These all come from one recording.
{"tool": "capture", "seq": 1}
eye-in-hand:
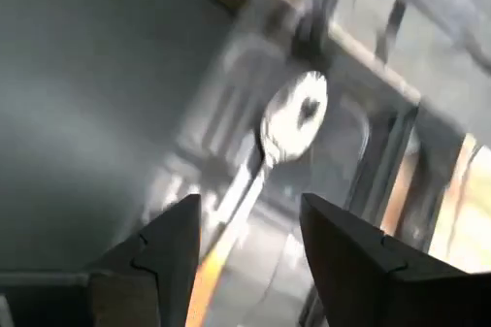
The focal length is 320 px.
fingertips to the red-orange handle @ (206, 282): Left 20 mm / down 102 mm / forward 74 mm.
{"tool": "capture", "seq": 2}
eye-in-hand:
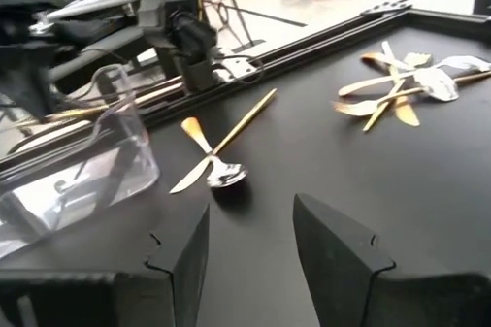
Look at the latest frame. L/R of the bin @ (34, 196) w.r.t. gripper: Left.
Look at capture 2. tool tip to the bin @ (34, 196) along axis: 211 mm.
